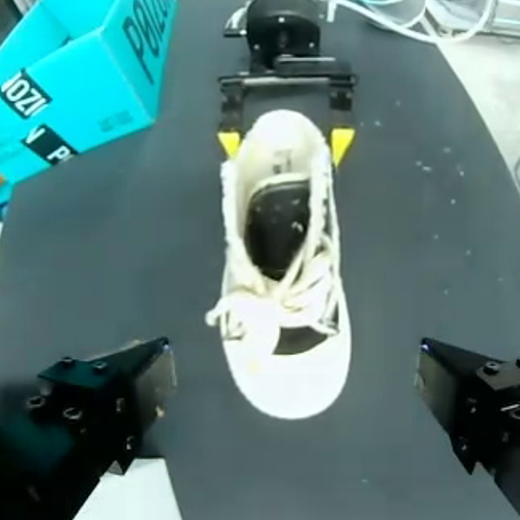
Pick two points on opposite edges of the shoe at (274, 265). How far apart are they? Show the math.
Actual span ≈ 7.6 cm
Endpoints: (224, 271), (339, 259)
Span in the image = √((339 - 224)² + (271 - 259)²) = 116 px
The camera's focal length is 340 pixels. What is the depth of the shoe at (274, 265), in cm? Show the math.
Depth = focal length × actual span / span in the image = 340 × 7.6 / 116 = 22.3 cm
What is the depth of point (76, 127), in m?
0.358
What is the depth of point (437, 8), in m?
1.557
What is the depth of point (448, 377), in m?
0.079
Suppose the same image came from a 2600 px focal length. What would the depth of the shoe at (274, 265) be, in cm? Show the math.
Depth = focal length × actual span / span in the image = 2600 × 7.6 / 116 = 170.3 cm
